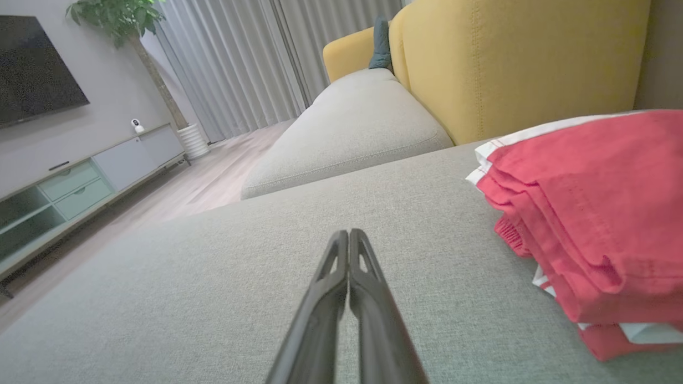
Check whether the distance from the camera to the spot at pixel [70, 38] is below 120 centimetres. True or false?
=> False
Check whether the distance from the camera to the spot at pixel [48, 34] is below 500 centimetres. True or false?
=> True
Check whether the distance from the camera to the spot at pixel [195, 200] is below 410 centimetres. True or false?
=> True
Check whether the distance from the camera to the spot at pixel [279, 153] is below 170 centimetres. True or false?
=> True
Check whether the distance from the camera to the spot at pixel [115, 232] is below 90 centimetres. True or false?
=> False
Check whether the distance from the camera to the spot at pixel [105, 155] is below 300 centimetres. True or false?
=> True
